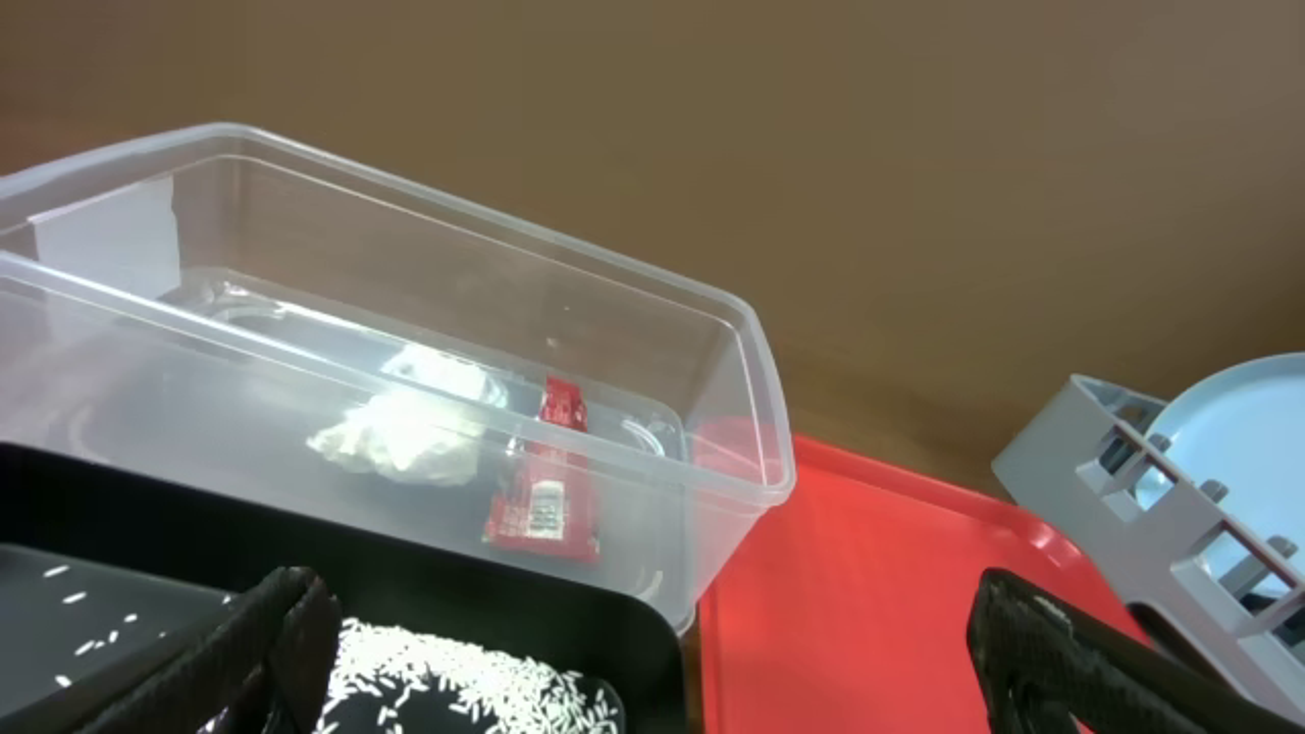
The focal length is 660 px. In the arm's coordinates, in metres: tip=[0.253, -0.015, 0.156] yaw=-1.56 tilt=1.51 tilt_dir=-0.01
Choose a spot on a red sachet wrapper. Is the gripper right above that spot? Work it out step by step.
Red sachet wrapper: at (541, 520)
Spot straight below the gripper: below the image
Error right in the image ≈ -0.005 m
Error up in the image ≈ 0.130 m
Image right, in the arm's axes = (cos(yaw), sin(yaw)) = (cos(-1.56), sin(-1.56)) = (0.011, -1.000)
Image up, in the arm's axes = (-sin(yaw), cos(yaw)) = (1.000, 0.011)
Move = error right × image right + error up × image up = -0.005 × (0.011, -1.000) + 0.130 × (1.000, 0.011) = (0.130, 0.006) m
Goal = tip + move = (0.253, -0.015) + (0.130, 0.006) = (0.383, -0.009) m
Length of the move = √(0.130² + 0.006²) = 0.130 m
Lined up (within 0.02 m)? 0.130 ≥ 0.02, so no
